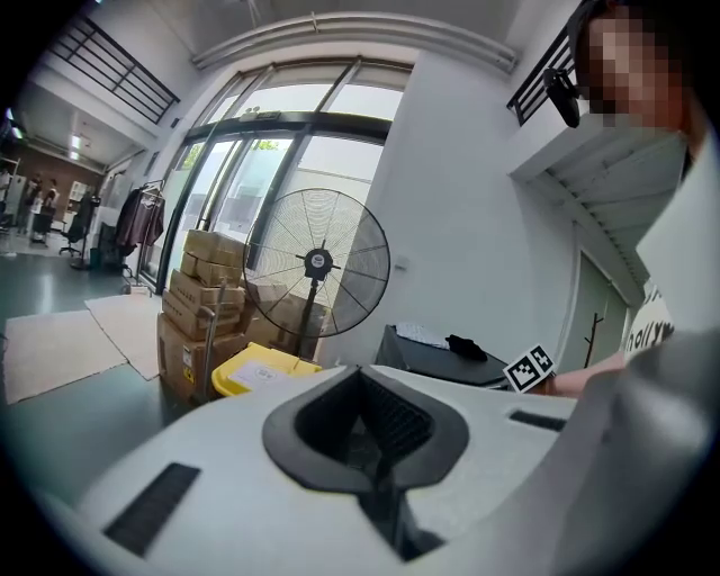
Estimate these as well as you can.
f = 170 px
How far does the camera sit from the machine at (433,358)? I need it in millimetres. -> 525
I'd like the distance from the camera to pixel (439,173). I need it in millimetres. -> 1160
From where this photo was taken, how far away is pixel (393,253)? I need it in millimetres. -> 1191
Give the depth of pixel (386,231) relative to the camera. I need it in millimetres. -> 1191
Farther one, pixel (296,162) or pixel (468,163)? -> pixel (296,162)
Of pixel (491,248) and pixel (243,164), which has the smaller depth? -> pixel (491,248)
